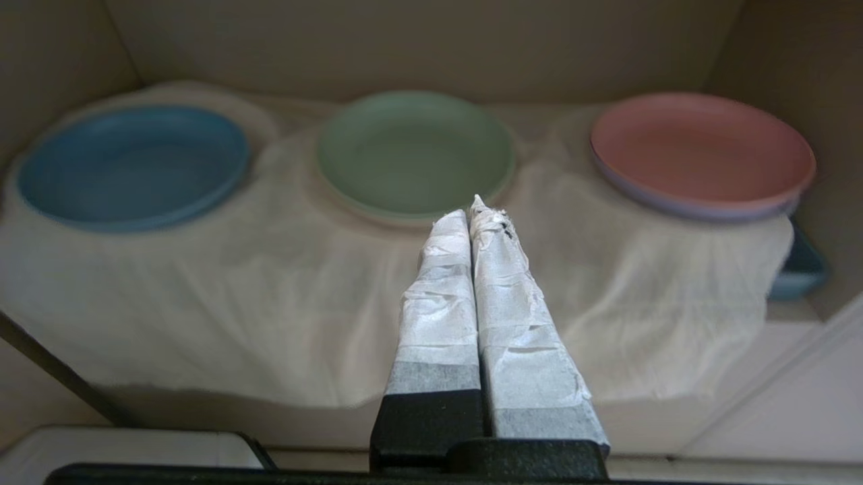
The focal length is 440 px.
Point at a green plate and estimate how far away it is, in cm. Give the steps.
Position in the image: (414, 151)
Edge pixels: (317, 155), (514, 155)
Size in the image = 514 - 317 = 197 px
Real size ≈ 19.2 cm
Depth = focal length · real size / size in the image = 440 · 19.2 / 197 = 42.9 cm
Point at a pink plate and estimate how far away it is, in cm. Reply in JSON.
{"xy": [700, 151], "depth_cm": 44.9}
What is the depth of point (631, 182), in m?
0.39
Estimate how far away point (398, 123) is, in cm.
48.8
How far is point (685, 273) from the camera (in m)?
0.39
